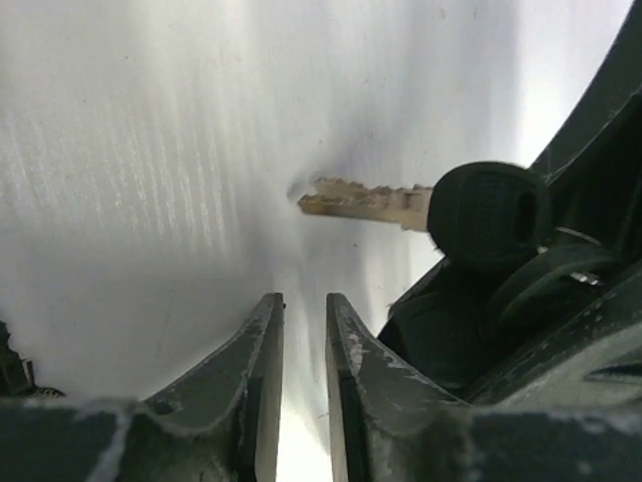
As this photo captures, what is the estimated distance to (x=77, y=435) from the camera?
33 millimetres

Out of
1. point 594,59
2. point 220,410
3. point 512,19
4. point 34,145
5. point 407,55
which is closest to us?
point 220,410

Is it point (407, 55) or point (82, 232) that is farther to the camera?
point (407, 55)

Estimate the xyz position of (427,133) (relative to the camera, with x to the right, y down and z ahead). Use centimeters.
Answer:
(4.0, -4.0, 19.6)

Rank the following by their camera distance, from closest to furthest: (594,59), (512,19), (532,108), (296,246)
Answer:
1. (296,246)
2. (512,19)
3. (532,108)
4. (594,59)

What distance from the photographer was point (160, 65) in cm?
11.2

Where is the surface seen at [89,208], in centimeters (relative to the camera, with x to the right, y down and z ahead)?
(-4.7, -0.7, 10.6)

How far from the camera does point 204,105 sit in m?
0.122

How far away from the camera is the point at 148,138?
0.113 metres

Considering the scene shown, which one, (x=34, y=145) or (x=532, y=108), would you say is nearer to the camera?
(x=34, y=145)

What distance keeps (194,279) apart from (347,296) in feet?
0.205

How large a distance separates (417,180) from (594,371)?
0.104 m

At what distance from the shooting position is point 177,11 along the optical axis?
0.113 m

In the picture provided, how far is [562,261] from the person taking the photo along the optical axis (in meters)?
0.109

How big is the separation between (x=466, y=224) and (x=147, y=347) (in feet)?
0.266

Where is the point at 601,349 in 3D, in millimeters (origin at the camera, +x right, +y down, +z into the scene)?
(54, 21, 101)

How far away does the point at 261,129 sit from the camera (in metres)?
0.136

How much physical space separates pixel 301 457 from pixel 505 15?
198mm

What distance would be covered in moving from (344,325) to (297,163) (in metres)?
0.054

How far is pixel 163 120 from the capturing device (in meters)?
0.115

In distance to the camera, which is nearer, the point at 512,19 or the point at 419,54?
the point at 419,54

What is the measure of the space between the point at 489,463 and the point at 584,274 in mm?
89

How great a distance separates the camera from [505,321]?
0.372 feet
